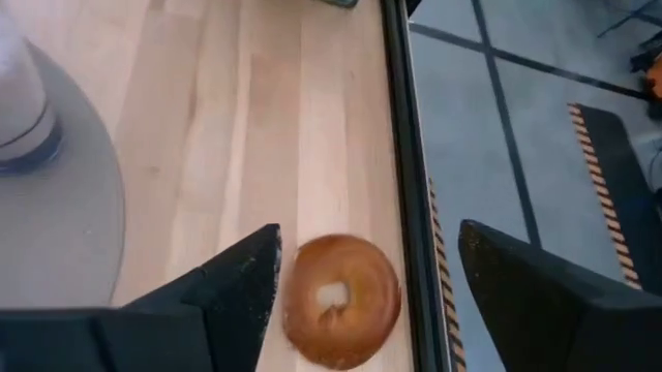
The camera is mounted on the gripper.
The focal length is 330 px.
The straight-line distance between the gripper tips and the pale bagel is 6.4 inches.
